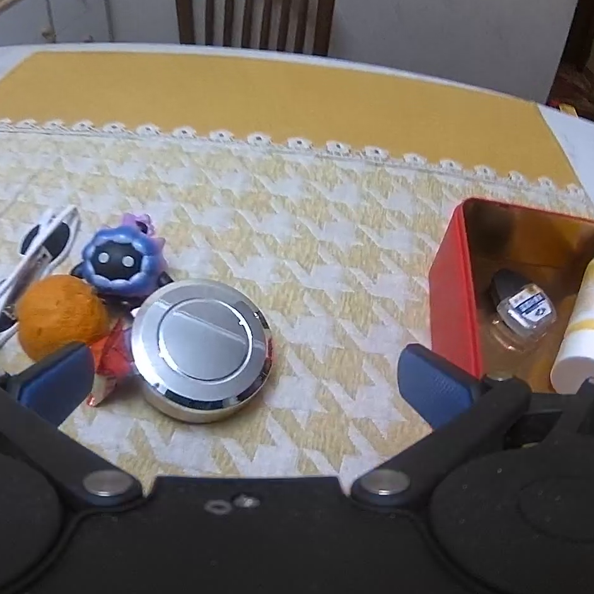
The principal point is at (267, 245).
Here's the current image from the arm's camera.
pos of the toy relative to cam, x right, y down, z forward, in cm -7.0, 1.4, 25.9
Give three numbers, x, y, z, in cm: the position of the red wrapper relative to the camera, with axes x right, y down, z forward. -6.8, 5.8, 21.9
